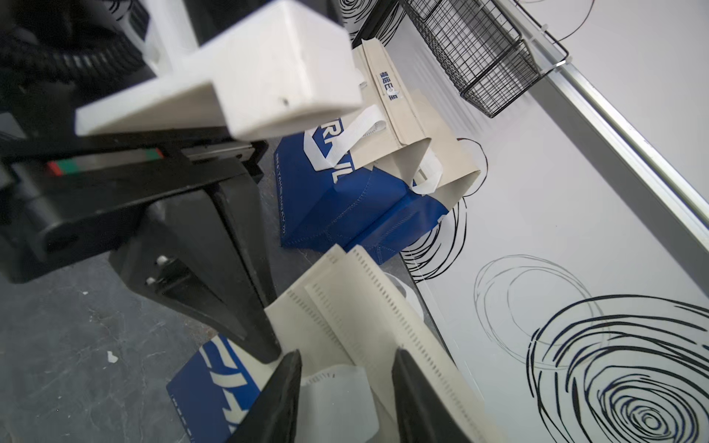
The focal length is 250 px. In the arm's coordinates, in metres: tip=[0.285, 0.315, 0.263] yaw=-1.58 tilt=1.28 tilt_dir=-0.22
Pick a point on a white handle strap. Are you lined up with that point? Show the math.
White handle strap: pixel (370, 122)
Spot straight below the gripper: (325, 372)
Error right in the image ≈ 0.036 m
Error up in the image ≈ 0.241 m
Image right, in the arm's axes = (cos(yaw), sin(yaw)) = (cos(-1.58), sin(-1.58)) = (-0.009, -1.000)
Image up, in the arm's axes = (-sin(yaw), cos(yaw)) = (1.000, -0.009)
Move = error right * image right + error up * image up = 0.036 * (-0.009, -1.000) + 0.241 * (1.000, -0.009) = (0.241, -0.038) m
Target = tip + move = (0.285, 0.315) + (0.241, -0.038) = (0.526, 0.277) m
Length of the move = sqrt(0.241^2 + (-0.038)^2) = 0.244 m
Lined up (within 0.02 m)? 0.244 >= 0.02, so no
